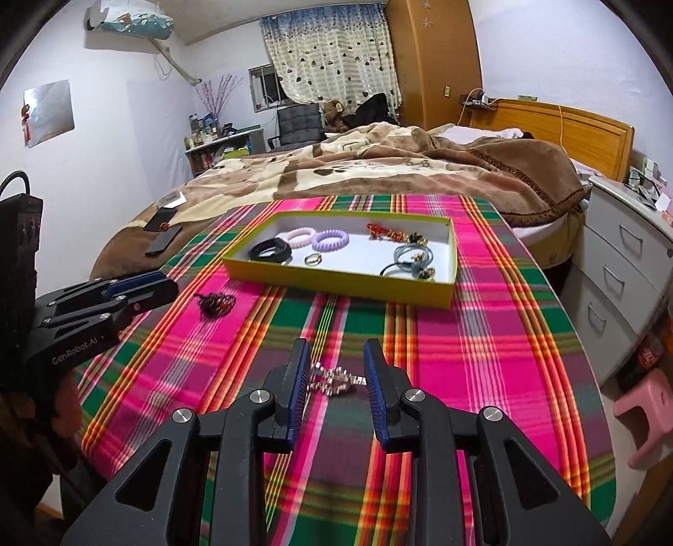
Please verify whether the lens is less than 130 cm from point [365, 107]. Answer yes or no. No.
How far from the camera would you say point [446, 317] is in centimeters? 23.3 cm.
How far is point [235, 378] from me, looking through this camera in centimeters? 20.5 cm.
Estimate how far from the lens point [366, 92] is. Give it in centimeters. 217.3 cm.
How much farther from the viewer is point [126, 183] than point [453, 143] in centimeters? 18.6 cm.
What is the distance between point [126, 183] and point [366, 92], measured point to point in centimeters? 239.9 cm.
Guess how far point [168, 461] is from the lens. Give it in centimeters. 4.5 cm.
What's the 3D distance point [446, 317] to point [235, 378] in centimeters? 20.4 cm.
